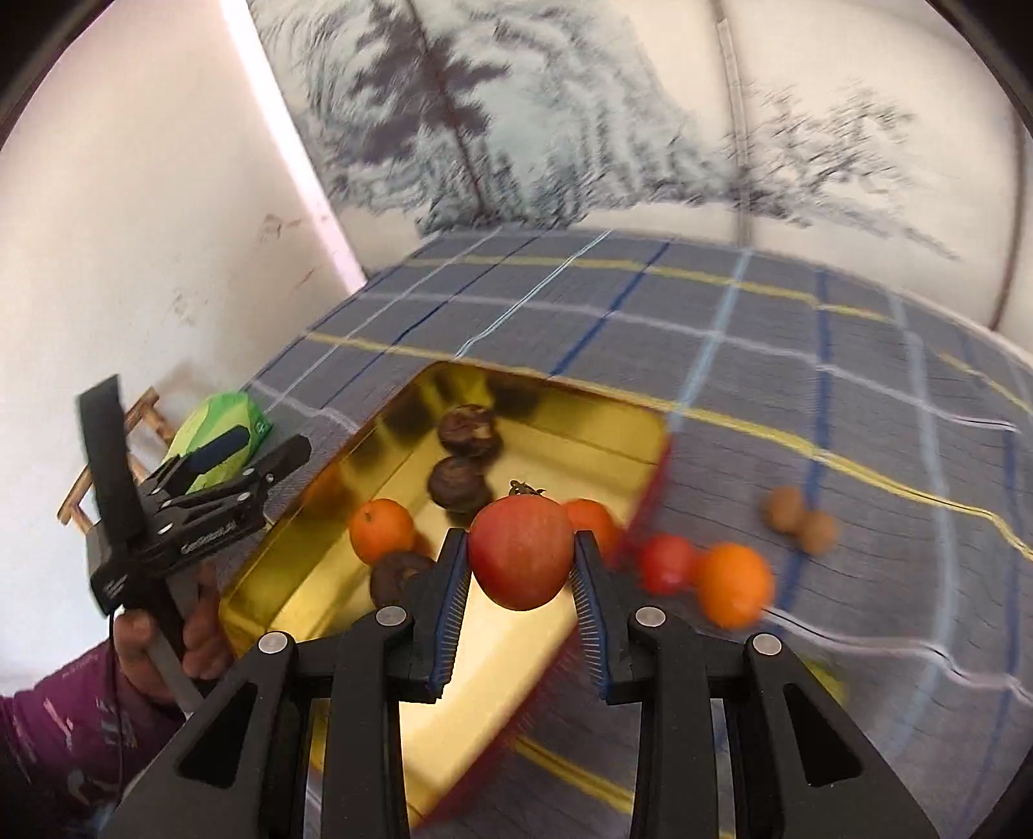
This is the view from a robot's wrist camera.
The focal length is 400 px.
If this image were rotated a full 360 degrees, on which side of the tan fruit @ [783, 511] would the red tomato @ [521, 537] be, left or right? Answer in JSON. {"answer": "left"}
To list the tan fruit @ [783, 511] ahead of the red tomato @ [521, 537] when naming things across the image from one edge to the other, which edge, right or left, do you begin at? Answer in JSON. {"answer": "right"}
